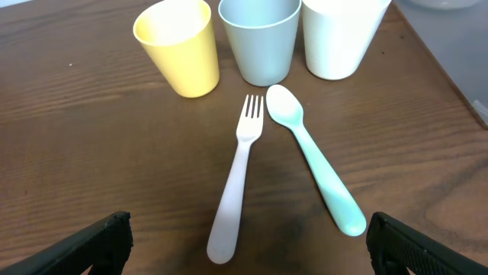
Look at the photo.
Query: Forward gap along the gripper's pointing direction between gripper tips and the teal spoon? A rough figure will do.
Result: 11 cm from the fingertips.
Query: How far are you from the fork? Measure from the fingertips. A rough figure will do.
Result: Estimated at 12 cm.
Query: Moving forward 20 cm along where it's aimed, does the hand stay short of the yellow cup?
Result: No
